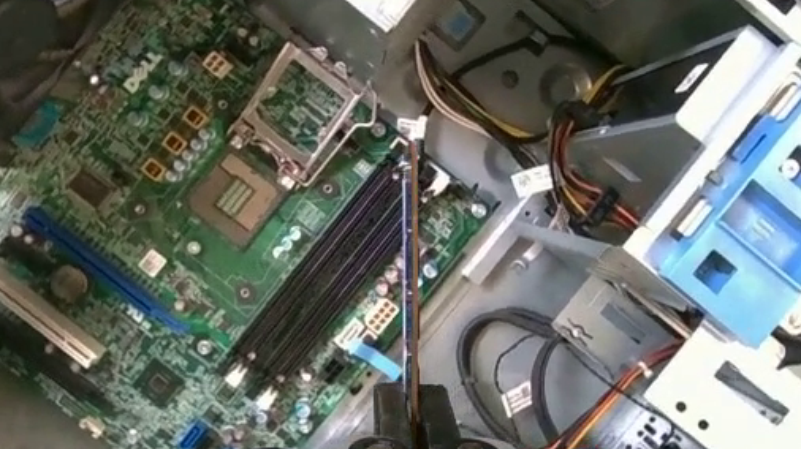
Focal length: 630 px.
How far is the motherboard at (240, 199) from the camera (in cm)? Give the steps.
True size ≈ 24.8 cm
Edge pixels: (73, 417), (341, 68)
Size in pixels = √((341 - 73)² + (417 - 68)²) = 440 px
Depth = focal length · true size / size in pixels = 630 · 24.8 / 440 = 35.5 cm
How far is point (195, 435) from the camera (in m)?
0.35
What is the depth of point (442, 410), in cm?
14.7
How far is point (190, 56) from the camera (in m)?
0.34
